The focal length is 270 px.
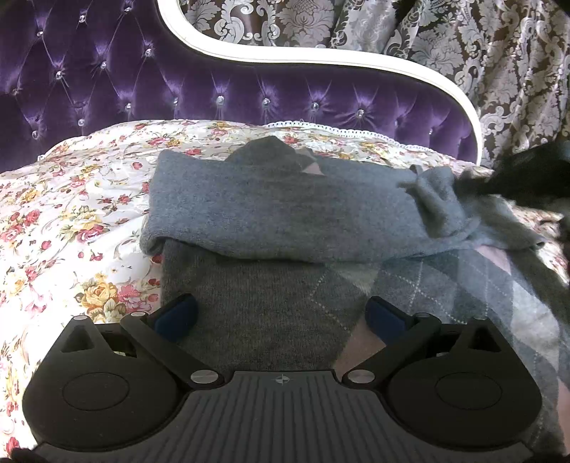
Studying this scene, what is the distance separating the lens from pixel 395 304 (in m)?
0.142

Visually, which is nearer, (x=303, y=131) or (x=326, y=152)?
(x=326, y=152)

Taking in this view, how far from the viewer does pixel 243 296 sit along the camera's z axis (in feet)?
0.448

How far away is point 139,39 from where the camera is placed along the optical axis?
0.345 m

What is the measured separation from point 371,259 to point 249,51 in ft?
1.559

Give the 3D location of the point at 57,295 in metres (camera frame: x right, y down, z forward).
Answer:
(-0.139, 0.036, 0.119)

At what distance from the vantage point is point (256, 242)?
6.11 inches

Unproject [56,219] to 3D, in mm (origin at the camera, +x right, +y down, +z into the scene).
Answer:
(-190, -16, 165)

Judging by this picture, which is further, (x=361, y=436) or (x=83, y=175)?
(x=83, y=175)

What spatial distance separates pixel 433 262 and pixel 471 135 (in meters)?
0.561

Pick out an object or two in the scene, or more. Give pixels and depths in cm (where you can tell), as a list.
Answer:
- brown damask curtain [499,71]
- tufted purple velvet headboard [107,82]: 35.8 cm
- grey argyle knit garment [271,214]: 17.8 cm

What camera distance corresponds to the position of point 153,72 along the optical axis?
38.7 centimetres

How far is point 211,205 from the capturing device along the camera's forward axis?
0.171 m

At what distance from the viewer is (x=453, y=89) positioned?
1.503ft

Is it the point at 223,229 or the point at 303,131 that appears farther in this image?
the point at 303,131

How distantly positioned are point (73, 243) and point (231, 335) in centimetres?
13.7

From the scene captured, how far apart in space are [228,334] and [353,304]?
0.069 meters

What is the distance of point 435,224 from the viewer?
0.194m
